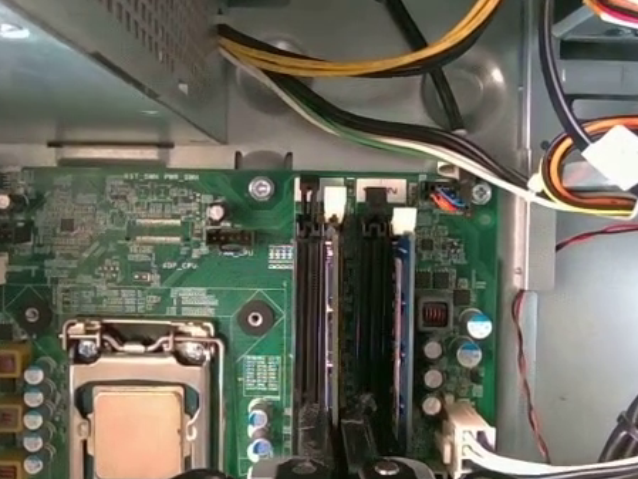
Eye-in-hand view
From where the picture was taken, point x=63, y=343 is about 184 millimetres away.
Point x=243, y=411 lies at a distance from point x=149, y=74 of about 127 millimetres.
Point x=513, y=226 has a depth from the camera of 198 millimetres.
